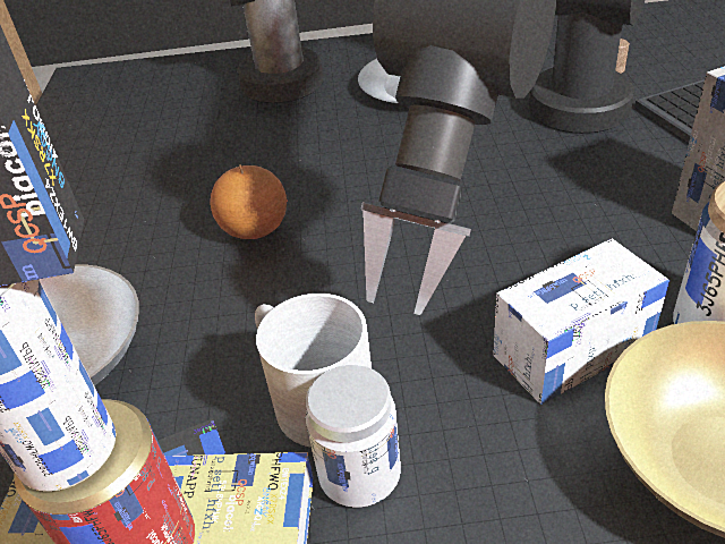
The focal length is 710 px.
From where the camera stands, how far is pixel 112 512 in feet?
1.258

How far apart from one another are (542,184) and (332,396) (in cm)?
44.1

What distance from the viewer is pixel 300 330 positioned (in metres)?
0.597

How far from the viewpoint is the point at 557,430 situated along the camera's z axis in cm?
56.7

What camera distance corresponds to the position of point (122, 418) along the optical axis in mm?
410

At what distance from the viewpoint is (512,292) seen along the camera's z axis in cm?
57.8

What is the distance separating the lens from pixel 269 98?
101.1cm

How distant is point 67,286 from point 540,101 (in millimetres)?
596

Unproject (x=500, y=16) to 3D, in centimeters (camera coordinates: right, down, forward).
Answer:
(9.3, -17.3, 48.0)

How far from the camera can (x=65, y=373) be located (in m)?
0.343

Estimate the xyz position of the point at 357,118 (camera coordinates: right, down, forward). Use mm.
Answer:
(-7, -208, 968)

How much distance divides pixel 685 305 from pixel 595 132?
0.351 meters

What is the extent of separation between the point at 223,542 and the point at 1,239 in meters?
0.269

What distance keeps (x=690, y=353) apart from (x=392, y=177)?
0.282m

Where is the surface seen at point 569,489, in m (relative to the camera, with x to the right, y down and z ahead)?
(0.154, 0.161, 0.528)

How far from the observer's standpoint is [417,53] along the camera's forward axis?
20.52 inches

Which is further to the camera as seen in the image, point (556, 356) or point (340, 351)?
point (340, 351)

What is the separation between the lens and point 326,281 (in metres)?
0.725

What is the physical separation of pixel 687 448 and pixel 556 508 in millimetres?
115
